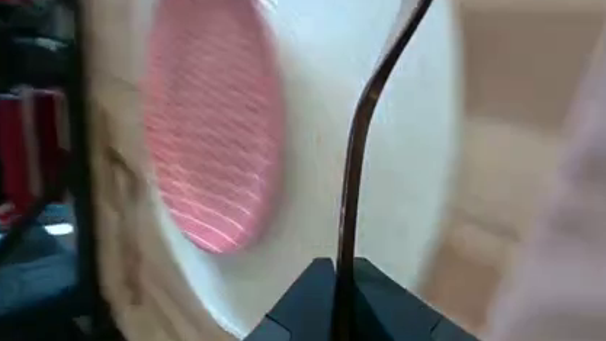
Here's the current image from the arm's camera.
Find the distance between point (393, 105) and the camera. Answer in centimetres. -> 22.2
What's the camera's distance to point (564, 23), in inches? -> 6.4
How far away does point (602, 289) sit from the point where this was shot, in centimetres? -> 15.7
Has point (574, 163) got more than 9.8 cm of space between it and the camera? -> yes
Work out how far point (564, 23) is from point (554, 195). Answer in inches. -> 2.3
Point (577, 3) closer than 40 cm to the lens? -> yes
